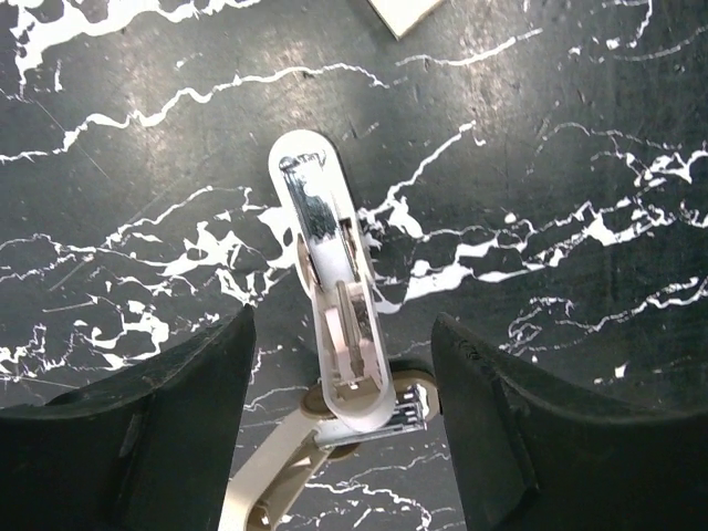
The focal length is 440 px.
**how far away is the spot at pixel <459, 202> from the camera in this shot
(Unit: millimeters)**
182 mm, roughly.

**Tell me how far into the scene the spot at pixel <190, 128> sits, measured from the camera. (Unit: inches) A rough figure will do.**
About 7 in.

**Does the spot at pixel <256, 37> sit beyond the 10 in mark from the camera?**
No.

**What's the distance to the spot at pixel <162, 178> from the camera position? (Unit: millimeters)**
Somewhere near 182 mm.

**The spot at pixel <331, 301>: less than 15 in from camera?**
Yes.

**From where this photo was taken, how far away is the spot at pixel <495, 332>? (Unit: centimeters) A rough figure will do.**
20 cm, roughly.

